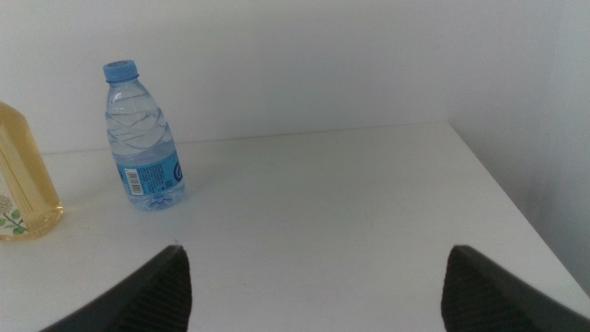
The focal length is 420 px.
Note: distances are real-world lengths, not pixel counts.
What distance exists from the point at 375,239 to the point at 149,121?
26.3 centimetres

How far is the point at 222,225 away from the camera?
1.450 feet

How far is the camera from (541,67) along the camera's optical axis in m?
0.597

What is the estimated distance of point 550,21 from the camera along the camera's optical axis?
0.566 metres

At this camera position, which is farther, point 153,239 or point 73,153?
point 73,153

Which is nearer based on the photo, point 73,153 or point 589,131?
point 589,131

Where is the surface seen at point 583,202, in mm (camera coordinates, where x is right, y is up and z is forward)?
(376, -48, 552)

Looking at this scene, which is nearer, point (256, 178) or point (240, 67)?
point (256, 178)

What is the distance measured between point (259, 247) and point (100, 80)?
37.6 centimetres

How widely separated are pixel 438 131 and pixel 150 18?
0.431 m

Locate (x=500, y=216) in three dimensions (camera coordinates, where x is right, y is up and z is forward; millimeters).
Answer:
(202, -50, 414)

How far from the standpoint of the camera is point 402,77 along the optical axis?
0.603 meters

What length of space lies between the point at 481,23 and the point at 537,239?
0.319m

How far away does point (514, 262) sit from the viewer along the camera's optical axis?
355mm

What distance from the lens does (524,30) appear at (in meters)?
0.571

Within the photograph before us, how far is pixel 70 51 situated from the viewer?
58.2 cm

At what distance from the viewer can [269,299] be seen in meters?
0.340

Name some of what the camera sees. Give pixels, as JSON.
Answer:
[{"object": "water bottle", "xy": [142, 146]}]
